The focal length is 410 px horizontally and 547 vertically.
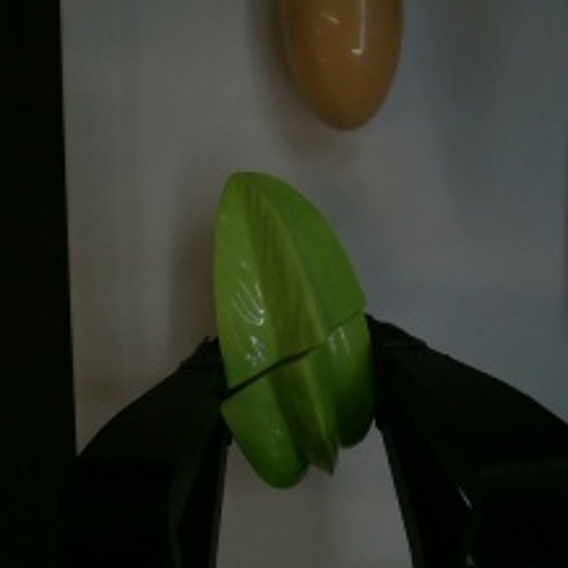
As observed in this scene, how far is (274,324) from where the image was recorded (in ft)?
0.35

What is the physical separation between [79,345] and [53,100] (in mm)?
76

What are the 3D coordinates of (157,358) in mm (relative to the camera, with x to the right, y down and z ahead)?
(-53, 23, 170)

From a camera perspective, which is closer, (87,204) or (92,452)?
(92,452)

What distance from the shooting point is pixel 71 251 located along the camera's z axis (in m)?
0.17

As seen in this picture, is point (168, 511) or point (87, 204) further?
point (87, 204)

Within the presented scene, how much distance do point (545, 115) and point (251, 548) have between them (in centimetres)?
19.7

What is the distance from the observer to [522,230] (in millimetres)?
188

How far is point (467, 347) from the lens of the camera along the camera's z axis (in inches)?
7.28

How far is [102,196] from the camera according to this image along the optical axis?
0.549ft

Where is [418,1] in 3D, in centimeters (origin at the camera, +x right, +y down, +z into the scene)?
(5.9, -9.4, 18.2)

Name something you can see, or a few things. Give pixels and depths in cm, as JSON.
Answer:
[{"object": "starfruit", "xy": [285, 326], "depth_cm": 10.5}]

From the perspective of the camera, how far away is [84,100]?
0.17 metres

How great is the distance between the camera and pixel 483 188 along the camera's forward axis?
186mm

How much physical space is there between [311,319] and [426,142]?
112 millimetres

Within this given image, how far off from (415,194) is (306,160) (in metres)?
0.05

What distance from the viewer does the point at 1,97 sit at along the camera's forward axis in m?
0.16
